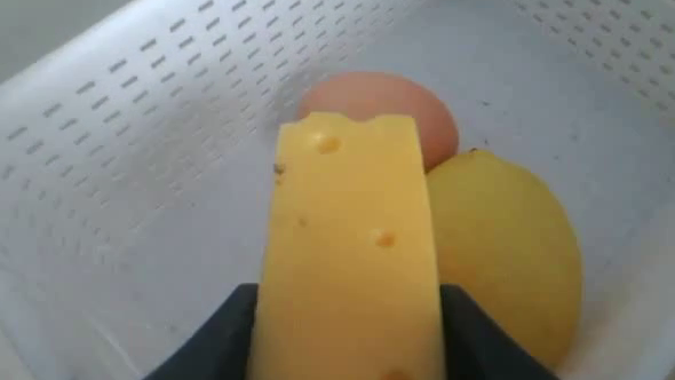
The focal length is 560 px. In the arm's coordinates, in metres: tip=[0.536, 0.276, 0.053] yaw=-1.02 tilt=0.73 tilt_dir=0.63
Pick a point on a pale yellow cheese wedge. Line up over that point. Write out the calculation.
Pale yellow cheese wedge: at (349, 342)
Going straight down, the gripper lands at: (353, 327)
Error right in the picture ≈ 0.000 m
Error up in the picture ≈ -0.004 m
Picture right, in the arm's axes = (cos(yaw), sin(yaw)) = (cos(-1.02), sin(-1.02)) = (0.523, -0.852)
Picture up, in the arm's axes = (-sin(yaw), cos(yaw)) = (0.852, 0.523)
Move = error right × picture right + error up × picture up = 0.000 × (0.523, -0.852) + (-0.004) × (0.852, 0.523) = (-0.003, -0.002) m
Goal = tip + move = (0.536, 0.276) + (-0.003, -0.002) = (0.533, 0.274) m
Length of the move = √((-0.003)² + (-0.002)²) = 0.004 m
Lined up already (within 0.02 m)? 0.004 < 0.02, so yes
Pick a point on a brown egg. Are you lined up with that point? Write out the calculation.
Brown egg: at (362, 96)
Going straight down, the gripper lands at: (353, 327)
Error right in the picture ≈ 0.001 m
Error up in the picture ≈ 0.082 m
Picture right, in the arm's axes = (cos(yaw), sin(yaw)) = (cos(-1.02), sin(-1.02)) = (0.523, -0.852)
Picture up, in the arm's axes = (-sin(yaw), cos(yaw)) = (0.852, 0.523)
Move = error right × picture right + error up × picture up = 0.001 × (0.523, -0.852) + 0.082 × (0.852, 0.523) = (0.070, 0.042) m
Goal = tip + move = (0.536, 0.276) + (0.070, 0.042) = (0.606, 0.318) m
Length of the move = √(0.070² + 0.042²) = 0.082 m
Lined up (within 0.02 m)? 0.082 ≥ 0.02, so no
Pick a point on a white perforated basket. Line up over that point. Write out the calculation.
White perforated basket: at (127, 148)
Going straight down, the gripper lands at: (353, 327)
Error right in the picture ≈ -0.072 m
Error up in the picture ≈ 0.057 m
Picture right, in the arm's axes = (cos(yaw), sin(yaw)) = (cos(-1.02), sin(-1.02)) = (0.523, -0.852)
Picture up, in the arm's axes = (-sin(yaw), cos(yaw)) = (0.852, 0.523)
Move = error right × picture right + error up × picture up = -0.072 × (0.523, -0.852) + 0.057 × (0.852, 0.523) = (0.011, 0.091) m
Goal = tip + move = (0.536, 0.276) + (0.011, 0.091) = (0.547, 0.367) m
Length of the move = √(0.011² + 0.091²) = 0.092 m
Lined up already (within 0.02 m)? 0.092 ≥ 0.02, so no
